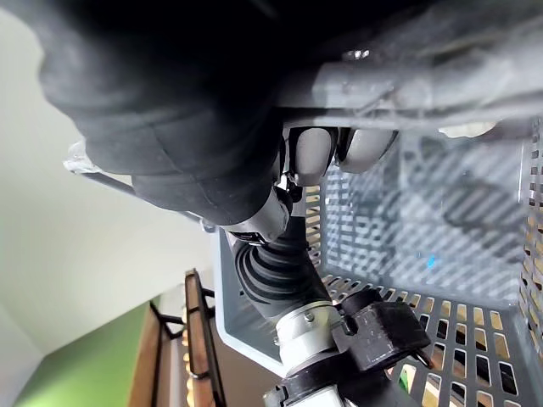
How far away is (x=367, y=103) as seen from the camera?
0.202 ft

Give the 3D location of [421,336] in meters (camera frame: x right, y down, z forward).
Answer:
(0.077, 0.060, 0.125)

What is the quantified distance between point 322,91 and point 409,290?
349mm

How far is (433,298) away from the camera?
1.026 feet

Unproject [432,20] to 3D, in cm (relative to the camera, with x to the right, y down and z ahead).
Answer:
(3.3, -3.8, 5.0)

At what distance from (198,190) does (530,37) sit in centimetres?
7.1

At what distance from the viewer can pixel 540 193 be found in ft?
0.784

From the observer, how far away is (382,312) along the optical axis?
0.127 metres

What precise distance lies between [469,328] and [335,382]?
0.722 feet

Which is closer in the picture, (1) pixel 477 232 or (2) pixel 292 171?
(2) pixel 292 171

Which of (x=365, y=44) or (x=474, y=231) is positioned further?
(x=474, y=231)

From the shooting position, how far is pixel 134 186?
7.0 centimetres

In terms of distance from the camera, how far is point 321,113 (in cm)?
6.7

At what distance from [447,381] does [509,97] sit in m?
0.255

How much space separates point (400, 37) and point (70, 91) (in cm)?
6.4

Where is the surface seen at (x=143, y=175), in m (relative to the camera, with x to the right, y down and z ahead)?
(-0.029, -0.009, 0.063)

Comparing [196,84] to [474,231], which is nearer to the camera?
[196,84]

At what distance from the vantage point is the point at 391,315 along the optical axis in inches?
5.01

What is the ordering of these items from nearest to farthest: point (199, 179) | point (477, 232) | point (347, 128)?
1. point (199, 179)
2. point (347, 128)
3. point (477, 232)

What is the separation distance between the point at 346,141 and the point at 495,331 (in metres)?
0.284

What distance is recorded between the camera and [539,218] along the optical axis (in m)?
0.241

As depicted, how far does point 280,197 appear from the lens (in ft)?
0.357

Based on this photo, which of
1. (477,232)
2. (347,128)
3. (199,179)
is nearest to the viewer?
(199,179)
